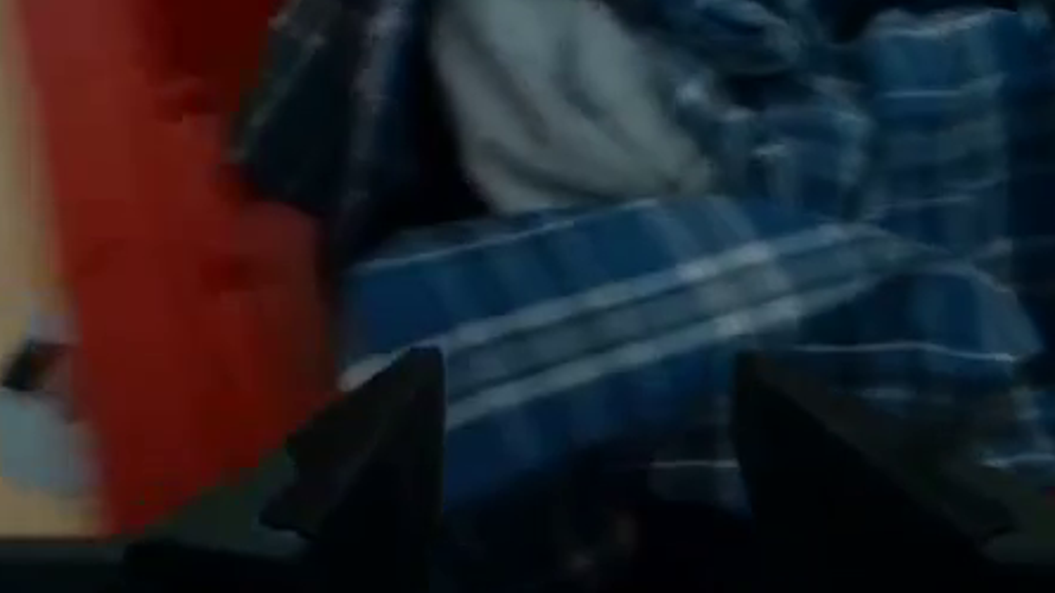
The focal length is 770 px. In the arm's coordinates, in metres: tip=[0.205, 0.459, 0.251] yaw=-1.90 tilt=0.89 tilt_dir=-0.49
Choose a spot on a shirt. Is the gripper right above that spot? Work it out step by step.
Shirt: pixel (714, 273)
Going straight down, the gripper lands at: (524, 489)
Offset right in the image ≈ 0.050 m
Offset up in the image ≈ 0.056 m
Image right, in the arm's axes = (cos(yaw), sin(yaw)) = (cos(-1.90), sin(-1.90)) = (-0.323, -0.946)
Image up, in the arm's axes = (-sin(yaw), cos(yaw)) = (0.946, -0.323)
Move = offset right * image right + offset up * image up = 0.050 * (-0.323, -0.946) + 0.056 * (0.946, -0.323) = (0.037, -0.065) m
Target = tip + move = (0.205, 0.459) + (0.037, -0.065) = (0.242, 0.394) m
Distance to move = sqrt(0.037^2 + (-0.065)^2) = 0.075 m
Lined up (within 0.02 m)? 0.075 >= 0.02, so no
